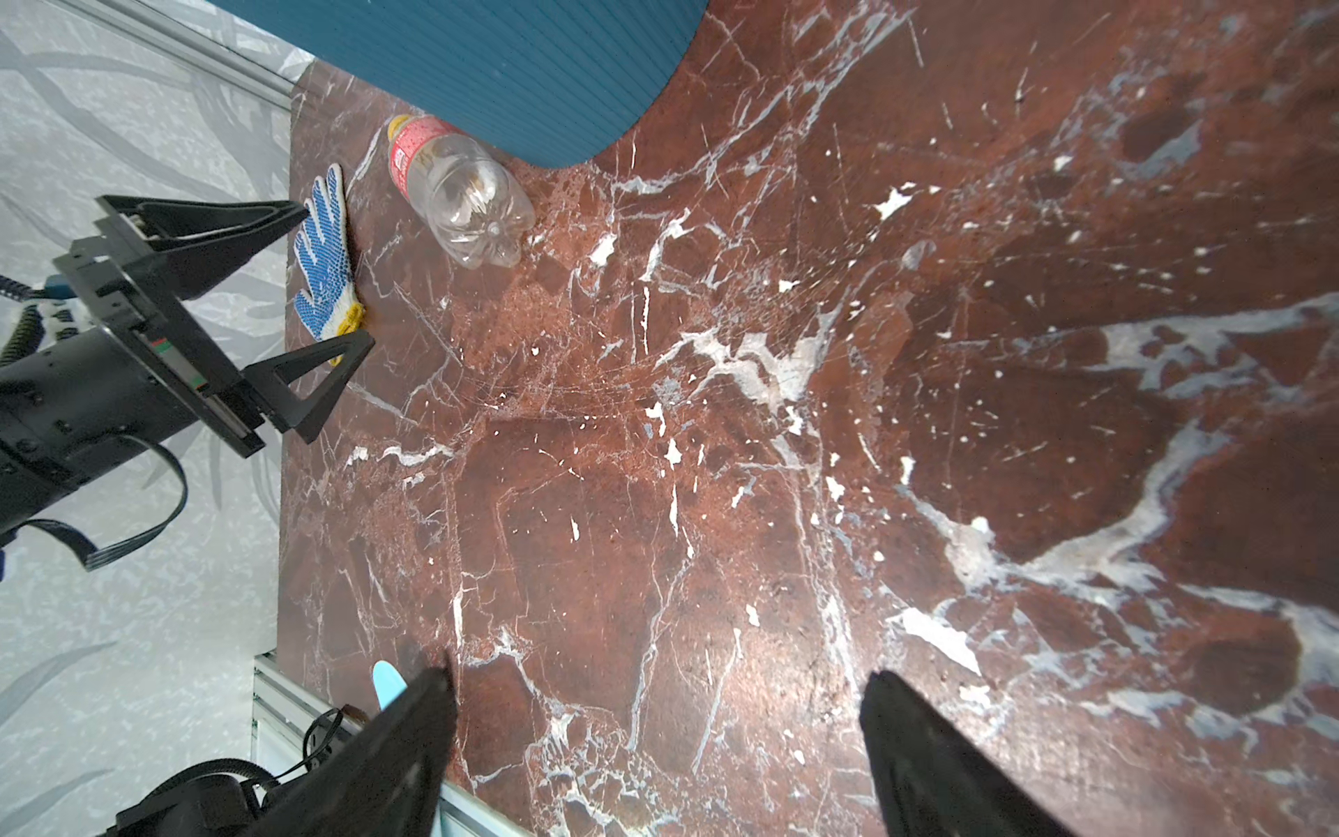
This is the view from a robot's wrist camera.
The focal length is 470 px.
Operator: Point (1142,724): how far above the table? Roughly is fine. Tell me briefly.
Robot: Its height is 0 cm.
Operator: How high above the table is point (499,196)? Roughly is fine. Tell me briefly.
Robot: Its height is 4 cm.
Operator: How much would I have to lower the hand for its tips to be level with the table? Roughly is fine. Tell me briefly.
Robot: The drop is 13 cm.
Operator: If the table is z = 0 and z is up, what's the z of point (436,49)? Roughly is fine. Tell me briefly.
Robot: Its height is 10 cm.
